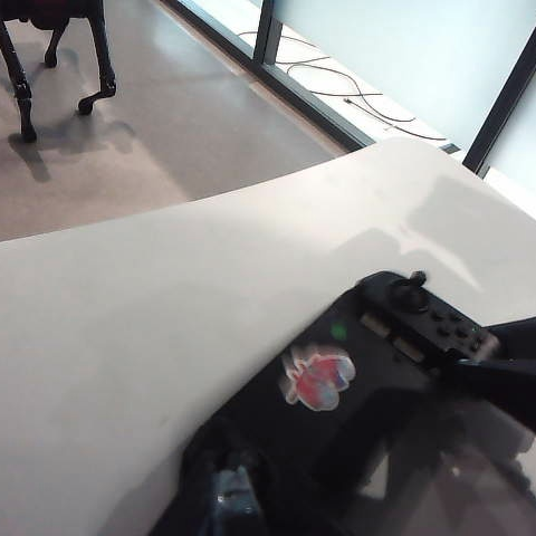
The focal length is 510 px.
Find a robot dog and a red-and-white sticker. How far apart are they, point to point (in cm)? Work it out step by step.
Robot dog: pixel (49, 20), depth ≈ 140.1 cm
Red-and-white sticker: pixel (316, 375), depth ≈ 31.3 cm
Gap in the image plane ≈ 97.9 cm
Depth gap = 140.1 − 31.3 = 108.8 cm
Straight-line distance = √(gap in the image plane² + depth gap²) = √(97.9² + 108.8²) = 146.4 cm
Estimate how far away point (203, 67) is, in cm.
221.7
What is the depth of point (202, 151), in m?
1.75
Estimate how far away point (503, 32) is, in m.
1.37
